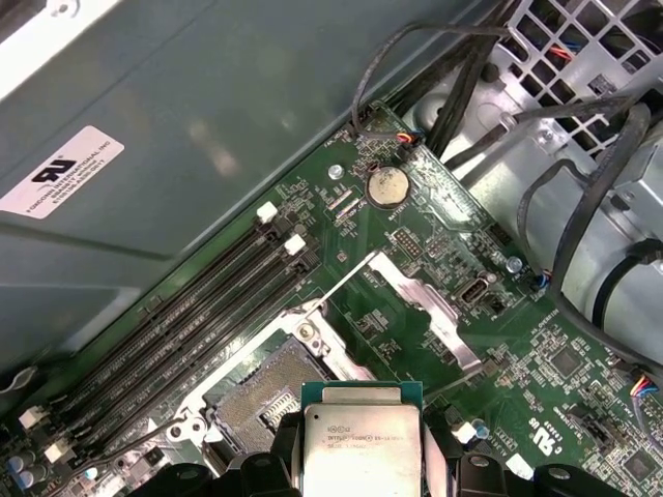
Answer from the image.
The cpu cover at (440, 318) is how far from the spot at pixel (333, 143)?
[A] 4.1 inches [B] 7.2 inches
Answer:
[A] 4.1 inches
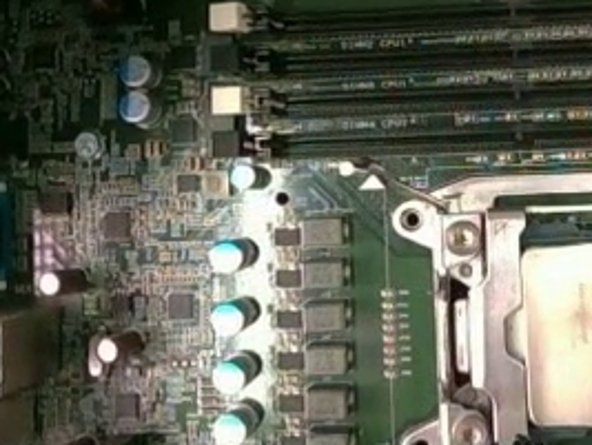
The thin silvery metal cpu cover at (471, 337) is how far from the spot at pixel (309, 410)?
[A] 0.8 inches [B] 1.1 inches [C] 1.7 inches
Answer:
[C] 1.7 inches
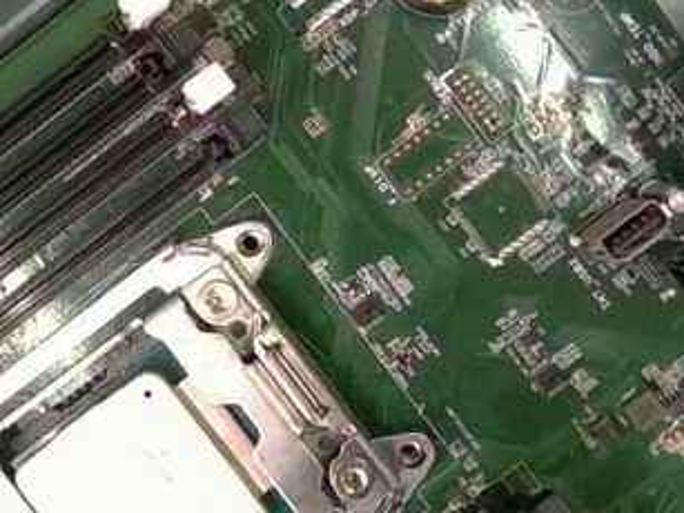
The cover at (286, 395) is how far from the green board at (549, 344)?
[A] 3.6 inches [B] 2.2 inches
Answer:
[B] 2.2 inches
